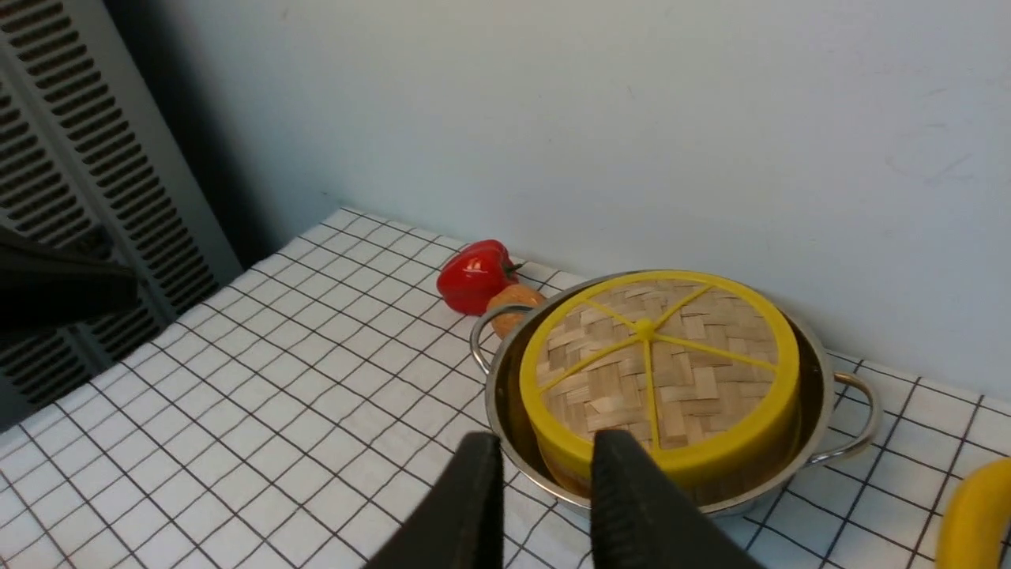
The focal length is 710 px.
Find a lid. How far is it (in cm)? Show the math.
Location: (661, 358)
Edges: (524, 358), (796, 380)
Apparent span = √((796 - 524)² + (380 - 358)²) = 273 px
Actual span ≈ 21.7 cm
Distance = focal length · actual span / apparent span = 710 · 21.7 / 273 = 56.4 cm
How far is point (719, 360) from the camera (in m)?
0.542
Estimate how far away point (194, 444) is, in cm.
73.5
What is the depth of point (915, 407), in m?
0.605
